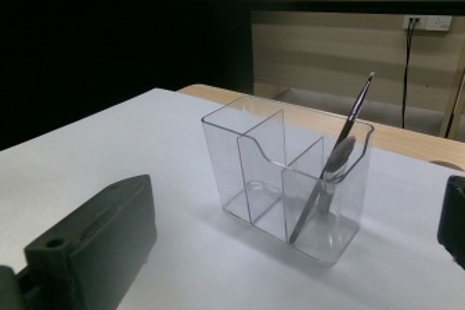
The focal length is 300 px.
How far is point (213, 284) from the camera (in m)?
0.23
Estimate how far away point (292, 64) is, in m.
1.61
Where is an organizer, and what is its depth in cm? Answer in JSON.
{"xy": [270, 141], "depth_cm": 26.5}
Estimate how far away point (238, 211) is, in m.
0.28
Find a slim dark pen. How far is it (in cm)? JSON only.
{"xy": [313, 197], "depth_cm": 20.8}
